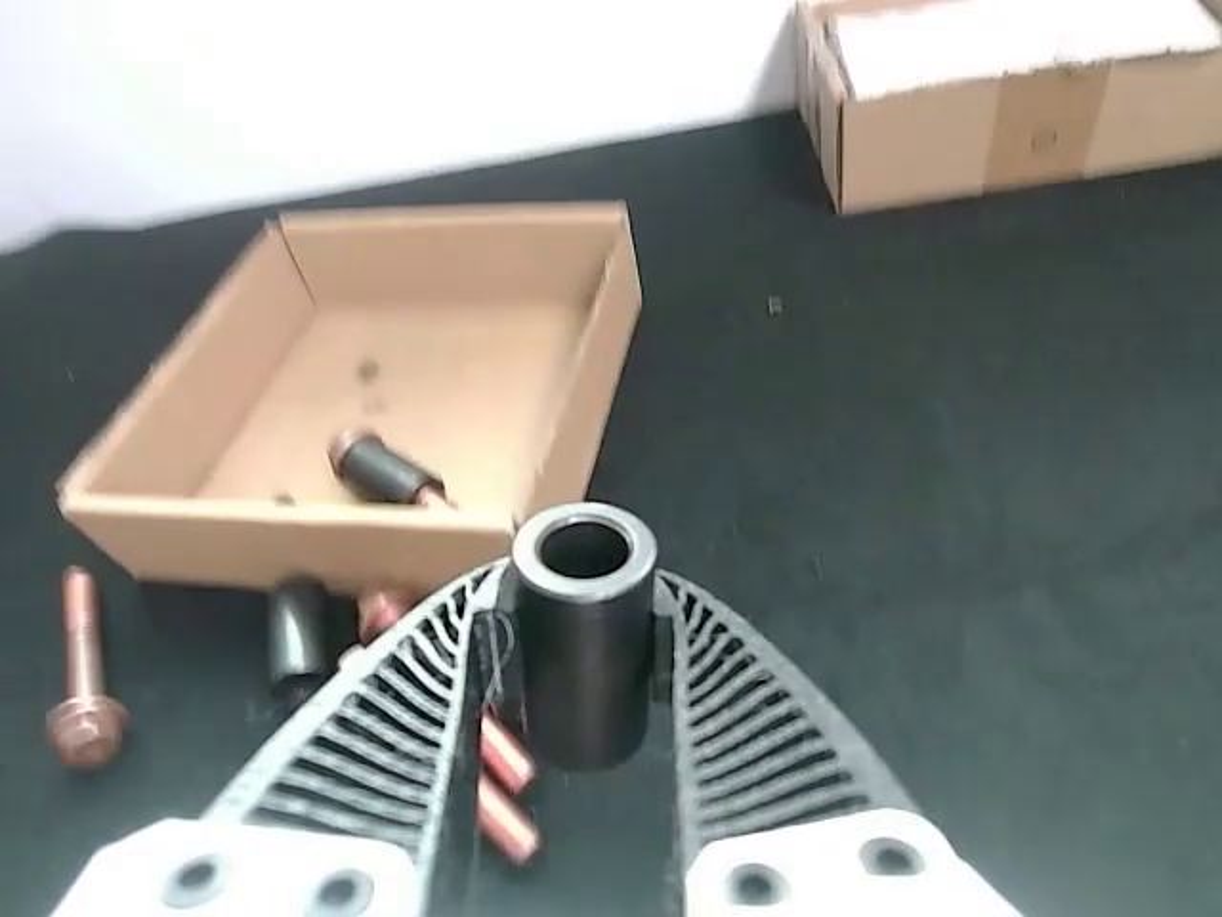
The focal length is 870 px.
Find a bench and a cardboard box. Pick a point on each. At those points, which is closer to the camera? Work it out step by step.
Bench: pixel (993, 480), depth ≈ 26.4 cm
Cardboard box: pixel (596, 365), depth ≈ 29.8 cm
Comparison: 26.4 < 29.8
Closer to the camera: bench
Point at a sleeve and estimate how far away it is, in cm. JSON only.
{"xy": [583, 660], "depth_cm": 11.5}
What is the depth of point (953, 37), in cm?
38.7
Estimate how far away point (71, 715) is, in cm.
24.7
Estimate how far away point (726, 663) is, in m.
0.106
